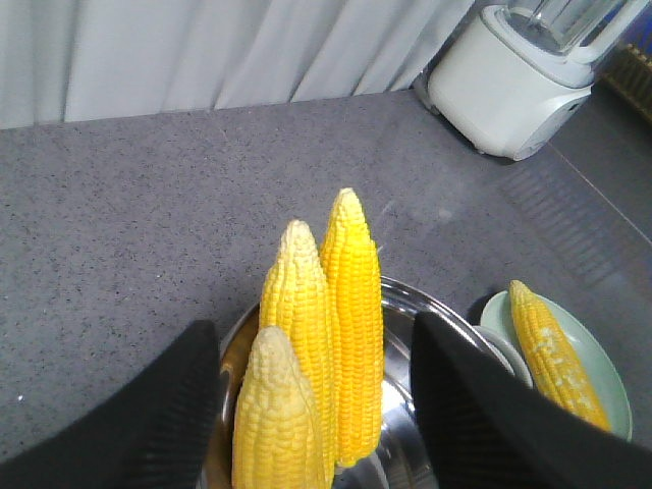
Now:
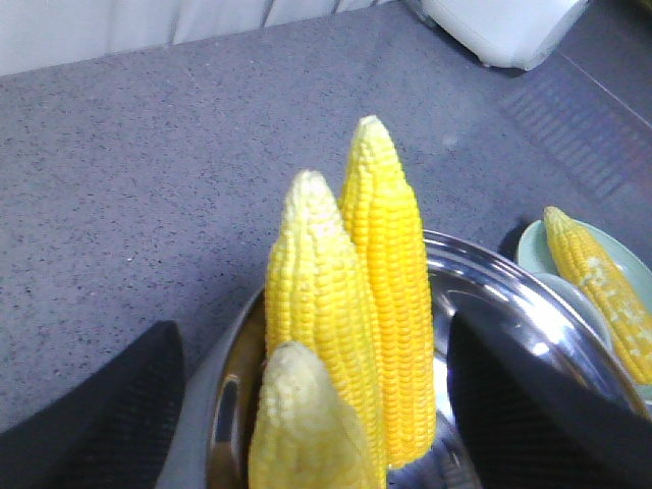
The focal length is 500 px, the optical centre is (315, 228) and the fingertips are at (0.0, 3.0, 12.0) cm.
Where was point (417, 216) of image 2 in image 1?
[375, 263]
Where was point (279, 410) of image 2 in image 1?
[260, 366]
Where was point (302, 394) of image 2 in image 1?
[275, 357]
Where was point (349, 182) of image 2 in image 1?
[329, 233]
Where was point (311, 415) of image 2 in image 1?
[279, 372]
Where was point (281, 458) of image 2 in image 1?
[257, 400]
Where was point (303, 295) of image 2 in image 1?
[285, 305]
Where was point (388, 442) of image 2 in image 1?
[340, 437]
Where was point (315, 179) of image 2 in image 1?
[302, 226]
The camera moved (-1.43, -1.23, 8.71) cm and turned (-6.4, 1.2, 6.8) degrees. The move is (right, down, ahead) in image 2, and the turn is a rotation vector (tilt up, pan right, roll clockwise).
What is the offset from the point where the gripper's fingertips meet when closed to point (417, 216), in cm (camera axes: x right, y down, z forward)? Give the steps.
Match in image 1: (375, 263)
Lens distortion: small
Corrected for the turn = (375, 263) rotated by (6.4, -1.2, -6.8) degrees = (365, 200)
Shift in x = 365 − 417 = -52 px
Pixels from centre = 365 − 315 = 50 px
Depth = (focal length × move right − pixels from centre × move ahead) / shift = (500 × (-1.43) − 50 × 8.71) / (-52) = (-715 − 435.5) / (-52) = -1150.5 / (-52) = 22.1 cm
Right of the camera = (x − centre x) × depth / focal length = (417 − 315) × 22.1 / 500 = 4.5 cm
Down from the camera = (y − centre y) × depth / focal length = (216 − 228) × 22.1 / 500 = -0.5 cm
From the fingertips = (right, down, depth) − fingertips = (4.5, -0.5, 22.1) − (0.0, 3.0, 12.0) = (4.5, -3.5, 10.1) cm
Between the fingers? no
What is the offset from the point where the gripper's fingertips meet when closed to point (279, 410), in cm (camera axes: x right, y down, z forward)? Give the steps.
Match in image 1: (260, 366)
Lens distortion: small
Corrected for the turn = (260, 366) rotated by (6.4, -1.2, -6.8) degrees = (264, 314)
Shift in y = 314 − 410 = -96 px
Pixels from centre = 314 − 228 = 86 px
Depth = (focal length × move down − pixels from centre × move ahead) / shift = (500 × (-1.23) − 86 × 8.71) / (-96) = (-615 − 749.06) / (-96) = -1364.06 / (-96) = 14.2 cm
Right of the camera = (x − centre x) × depth / focal length = (279 − 315) × 14.2 / 500 = -1.0 cm
Down from the camera = (y − centre y) × depth / focal length = (410 − 228) × 14.2 / 500 = 5.2 cm
From the fingertips = (right, down, depth) − fingertips = (-1.0, 5.2, 14.2) − (0.0, 3.0, 12.0) = (-1.0, 2.2, 2.2) cm
Between the fingers? no
